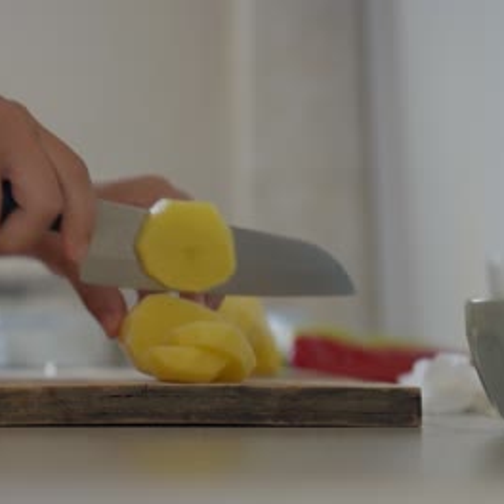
Do you know how wide the peeled potato at (186, 245) is?
Options: 3.2 centimetres | 5.7 centimetres
5.7 centimetres

distance camera the chef knife
Options: 99.8 centimetres | 186.2 centimetres
99.8 centimetres

How much distance separates the camera from the peeled potato at (186, 245)?
Options: 102.2 centimetres | 143.3 centimetres
102.2 centimetres

